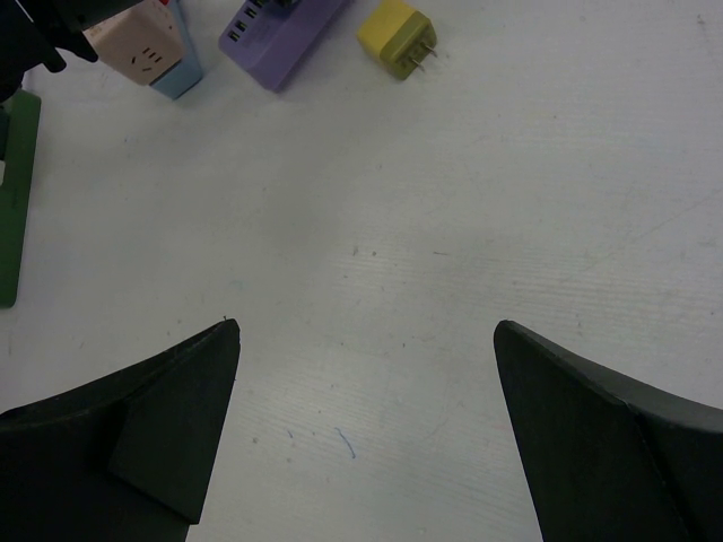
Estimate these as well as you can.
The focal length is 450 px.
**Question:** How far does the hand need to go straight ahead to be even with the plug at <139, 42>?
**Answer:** 0.294 metres from the fingertips.

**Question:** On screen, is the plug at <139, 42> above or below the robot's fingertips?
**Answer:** In the picture, the plug at <139, 42> is above the robot's fingertips.

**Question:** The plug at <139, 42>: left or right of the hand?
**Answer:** Left, that's it.

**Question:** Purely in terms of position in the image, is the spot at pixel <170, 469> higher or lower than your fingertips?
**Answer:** In the image, the spot at pixel <170, 469> appears lower than the fingertips.

